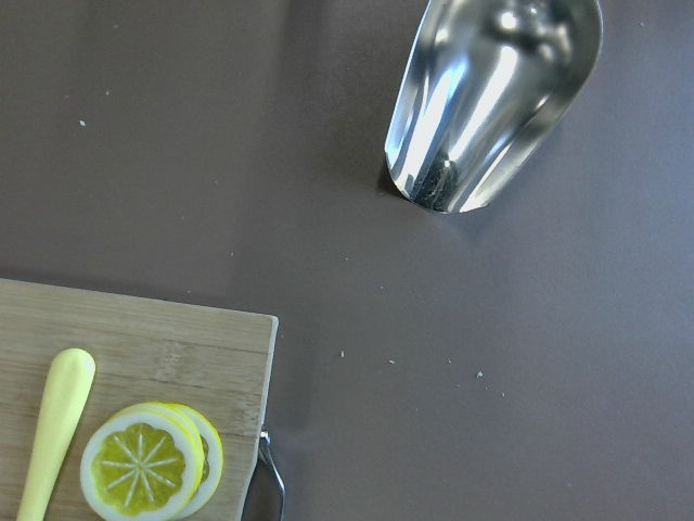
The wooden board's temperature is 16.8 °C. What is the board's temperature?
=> 16.8 °C
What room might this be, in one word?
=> Kitchen
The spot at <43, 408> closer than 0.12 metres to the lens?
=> No.
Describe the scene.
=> A shiny metal scoop lies on a dark surface dotted with small pale crumbs. At the lower left, a wooden board holds lemon slices and something with a pale yellow handle. A bit of curved metal shows beside the board's edge.
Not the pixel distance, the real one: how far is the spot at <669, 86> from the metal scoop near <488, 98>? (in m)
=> It's about 0.127 metres.
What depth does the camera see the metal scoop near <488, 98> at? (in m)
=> Depth: 0.291 metres.
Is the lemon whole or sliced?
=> The lemon is sliced.
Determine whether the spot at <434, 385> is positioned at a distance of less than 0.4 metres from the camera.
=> Yes.
